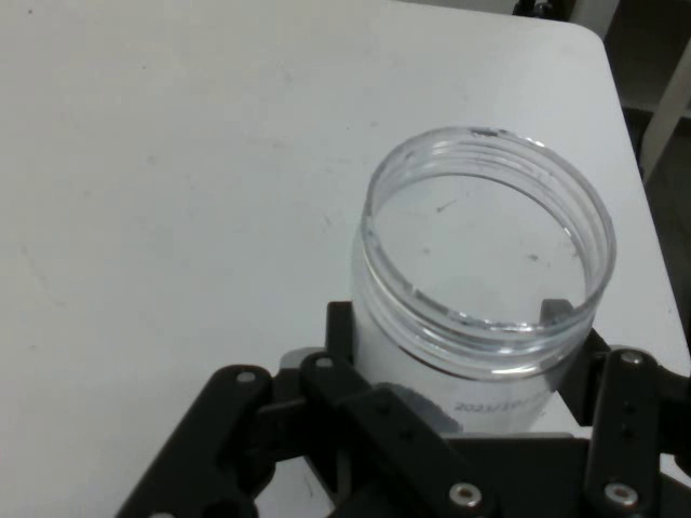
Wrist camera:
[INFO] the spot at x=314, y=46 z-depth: 54.6 centimetres
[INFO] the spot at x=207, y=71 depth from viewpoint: 51.8 centimetres
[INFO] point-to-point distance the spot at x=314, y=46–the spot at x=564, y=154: 22.1 centimetres
